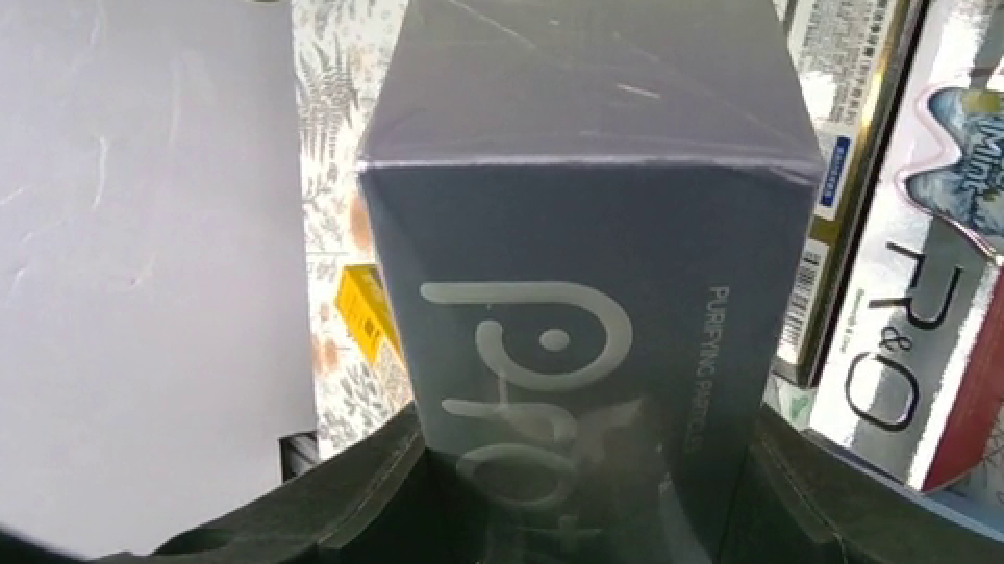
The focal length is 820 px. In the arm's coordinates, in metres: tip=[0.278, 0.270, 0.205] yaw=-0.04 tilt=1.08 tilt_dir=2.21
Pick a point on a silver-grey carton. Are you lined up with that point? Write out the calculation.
Silver-grey carton: at (588, 300)
Going straight down, the gripper lands at: (975, 315)
Offset right in the picture ≈ 0.048 m (as if seen from straight overhead; perspective puts the point's pixel left of the landing spot)
Offset up in the picture ≈ 0.025 m
Picture right, in the arm's axes = (cos(yaw), sin(yaw)) = (cos(-0.04), sin(-0.04)) = (0.999, -0.040)
Picture up, in the arm's axes = (-sin(yaw), cos(yaw)) = (0.040, 0.999)
Move = offset right × picture right + offset up × picture up = 0.048 × (0.999, -0.040) + 0.025 × (0.040, 0.999) = (0.049, 0.023) m
New position = tip + move = (0.278, 0.270) + (0.049, 0.023) = (0.327, 0.293) m
Length of the move = √(0.049² + 0.023²) = 0.054 m
Lined up (within 0.02 m)? 0.054 ≥ 0.02, so no
